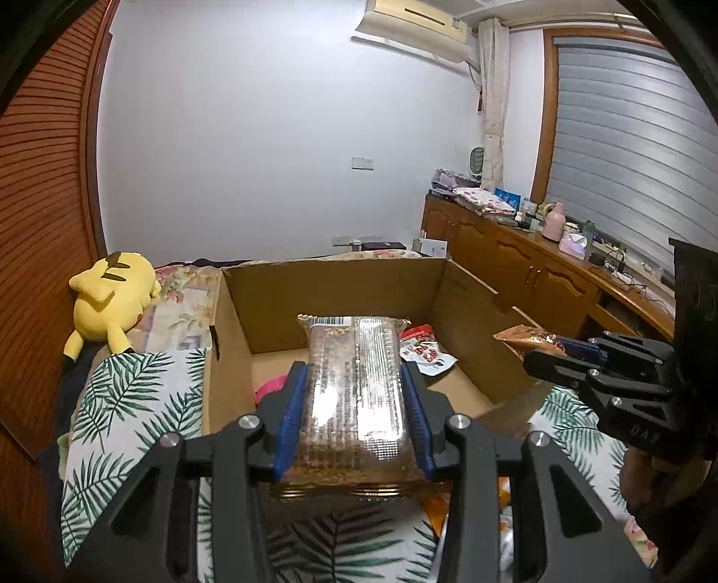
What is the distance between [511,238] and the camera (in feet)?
4.671

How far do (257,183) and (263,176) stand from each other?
0.198 feet

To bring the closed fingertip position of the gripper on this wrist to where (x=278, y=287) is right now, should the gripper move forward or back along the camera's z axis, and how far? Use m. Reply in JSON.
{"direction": "forward", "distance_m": 0.185}

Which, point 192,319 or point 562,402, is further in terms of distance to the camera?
point 192,319

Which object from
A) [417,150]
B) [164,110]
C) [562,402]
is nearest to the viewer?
[562,402]

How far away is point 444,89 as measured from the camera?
1698mm

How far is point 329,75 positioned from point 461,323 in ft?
6.263

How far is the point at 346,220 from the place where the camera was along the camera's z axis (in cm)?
206.3

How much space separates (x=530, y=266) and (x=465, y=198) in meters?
0.672

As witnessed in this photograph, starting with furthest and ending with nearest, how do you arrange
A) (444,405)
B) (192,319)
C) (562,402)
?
(192,319)
(562,402)
(444,405)

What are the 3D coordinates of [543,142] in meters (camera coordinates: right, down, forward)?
(1.307, -1.086, 1.367)

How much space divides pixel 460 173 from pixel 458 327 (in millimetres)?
2253

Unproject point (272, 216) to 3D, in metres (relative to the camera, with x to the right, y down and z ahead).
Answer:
(-0.596, -0.580, 1.836)

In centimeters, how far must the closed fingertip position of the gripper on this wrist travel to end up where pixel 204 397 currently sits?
9.3

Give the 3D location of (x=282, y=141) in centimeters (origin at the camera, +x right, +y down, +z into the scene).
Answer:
(-49.8, -104.4, 158.5)

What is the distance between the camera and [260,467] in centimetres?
6.4

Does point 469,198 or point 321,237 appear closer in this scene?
point 469,198

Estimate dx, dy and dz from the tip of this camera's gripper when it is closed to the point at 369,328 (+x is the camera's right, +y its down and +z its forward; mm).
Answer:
(7, -20, 5)

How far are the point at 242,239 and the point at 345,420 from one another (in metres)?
1.981

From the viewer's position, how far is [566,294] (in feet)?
3.642

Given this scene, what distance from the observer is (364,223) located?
2126 millimetres

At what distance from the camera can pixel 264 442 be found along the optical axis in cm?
7.2

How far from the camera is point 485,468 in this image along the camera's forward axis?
57mm

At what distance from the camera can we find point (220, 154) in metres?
1.470

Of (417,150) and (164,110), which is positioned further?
(417,150)

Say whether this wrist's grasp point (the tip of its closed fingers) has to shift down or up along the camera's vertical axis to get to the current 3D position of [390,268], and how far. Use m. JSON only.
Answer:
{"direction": "up", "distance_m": 0.073}

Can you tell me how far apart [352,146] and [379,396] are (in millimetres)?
2008
